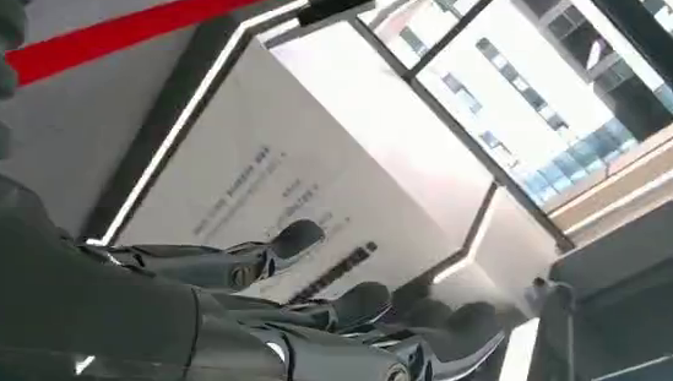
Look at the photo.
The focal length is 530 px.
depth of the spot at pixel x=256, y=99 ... 3.3 m
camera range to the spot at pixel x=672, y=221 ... 2.8 m
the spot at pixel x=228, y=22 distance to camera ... 3.1 m
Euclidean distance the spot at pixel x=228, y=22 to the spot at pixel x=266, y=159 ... 0.9 m
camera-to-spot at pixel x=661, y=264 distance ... 2.9 m
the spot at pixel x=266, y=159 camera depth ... 3.4 m
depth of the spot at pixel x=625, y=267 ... 3.0 m
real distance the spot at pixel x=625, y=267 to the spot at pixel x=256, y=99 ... 2.4 m
